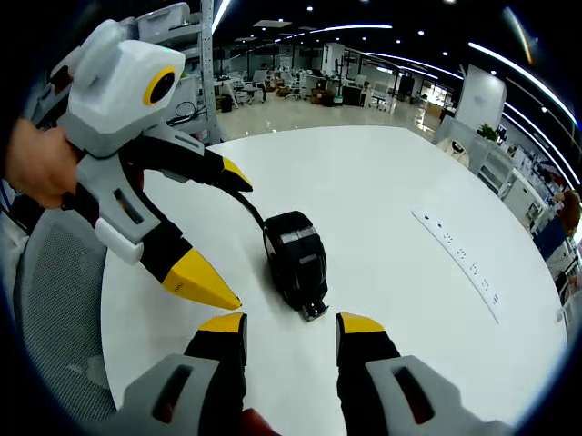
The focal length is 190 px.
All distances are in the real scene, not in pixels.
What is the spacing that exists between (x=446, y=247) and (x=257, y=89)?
4791 millimetres

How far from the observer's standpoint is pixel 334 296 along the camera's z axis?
21.1cm

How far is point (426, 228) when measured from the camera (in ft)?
0.96

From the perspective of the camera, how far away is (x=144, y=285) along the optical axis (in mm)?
198

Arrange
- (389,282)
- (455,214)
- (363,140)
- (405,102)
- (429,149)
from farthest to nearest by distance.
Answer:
(405,102) → (429,149) → (363,140) → (455,214) → (389,282)

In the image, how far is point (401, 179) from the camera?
1.312 feet

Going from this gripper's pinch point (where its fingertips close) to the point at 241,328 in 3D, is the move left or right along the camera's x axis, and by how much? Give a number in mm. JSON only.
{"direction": "left", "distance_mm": 31}

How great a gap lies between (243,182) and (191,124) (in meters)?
0.88

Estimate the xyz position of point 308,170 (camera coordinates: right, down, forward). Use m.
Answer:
(0.030, -0.114, 0.395)

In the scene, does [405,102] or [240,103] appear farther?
[405,102]

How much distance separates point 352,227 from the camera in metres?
0.29

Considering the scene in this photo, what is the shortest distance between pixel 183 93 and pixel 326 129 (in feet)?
2.83

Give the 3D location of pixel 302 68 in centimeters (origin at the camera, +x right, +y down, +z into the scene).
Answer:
(23.9, -470.8, 441.7)

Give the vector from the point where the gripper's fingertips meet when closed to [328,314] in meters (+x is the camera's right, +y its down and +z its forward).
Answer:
(0.034, 0.039, 0.070)

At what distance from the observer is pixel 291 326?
0.19 metres

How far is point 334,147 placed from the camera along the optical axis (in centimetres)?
48.7

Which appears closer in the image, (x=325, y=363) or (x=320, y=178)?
(x=325, y=363)

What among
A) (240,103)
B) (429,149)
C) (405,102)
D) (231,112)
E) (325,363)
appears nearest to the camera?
(325,363)

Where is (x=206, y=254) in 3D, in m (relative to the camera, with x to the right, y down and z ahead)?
(-0.120, 0.042, 0.243)

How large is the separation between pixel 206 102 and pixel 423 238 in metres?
0.98

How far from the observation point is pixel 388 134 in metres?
0.64

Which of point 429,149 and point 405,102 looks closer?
point 429,149

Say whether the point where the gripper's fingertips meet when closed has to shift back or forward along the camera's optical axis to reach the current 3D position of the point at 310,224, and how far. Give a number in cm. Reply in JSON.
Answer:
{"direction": "forward", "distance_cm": 5.0}

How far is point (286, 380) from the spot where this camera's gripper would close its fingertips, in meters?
0.10

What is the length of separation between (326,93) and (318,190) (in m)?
4.62

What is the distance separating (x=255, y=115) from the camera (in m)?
3.10

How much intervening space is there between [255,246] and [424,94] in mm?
6572
